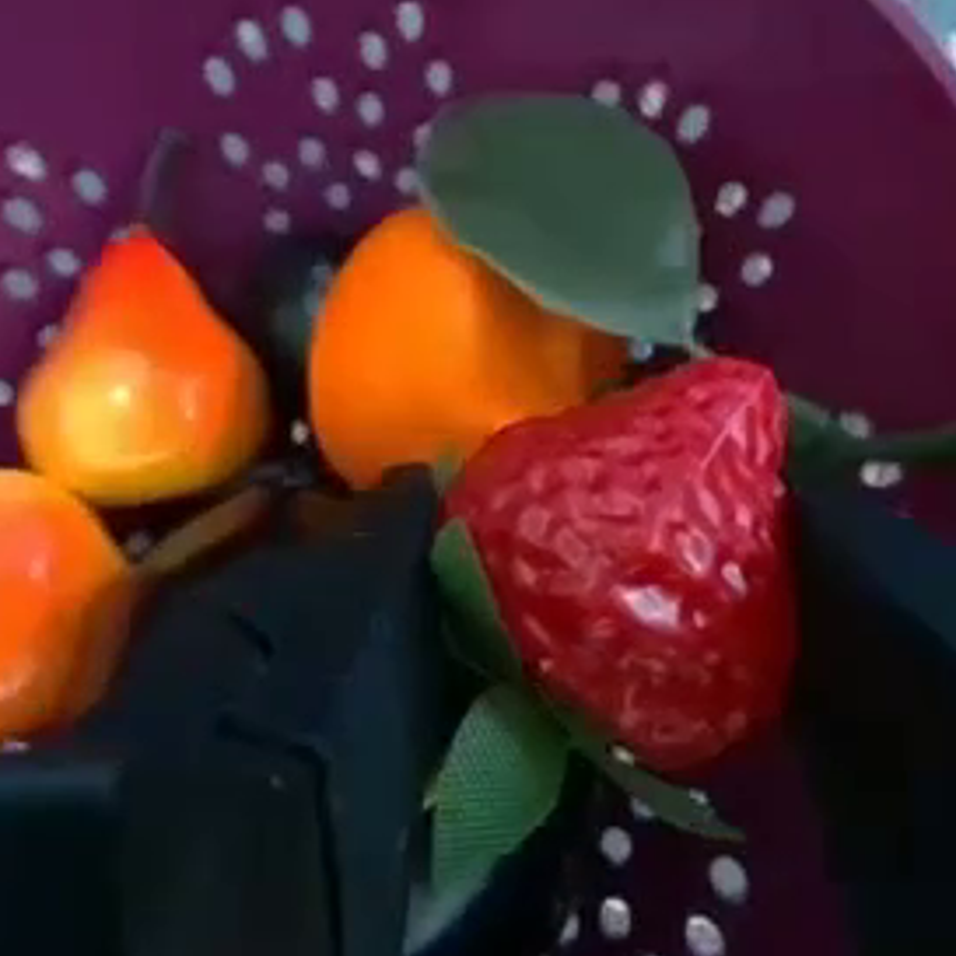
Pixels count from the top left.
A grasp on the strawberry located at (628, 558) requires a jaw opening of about 0.025 m.
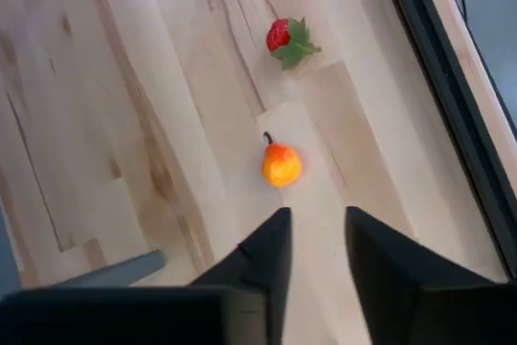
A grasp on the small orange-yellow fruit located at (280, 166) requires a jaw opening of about 0.030 m.
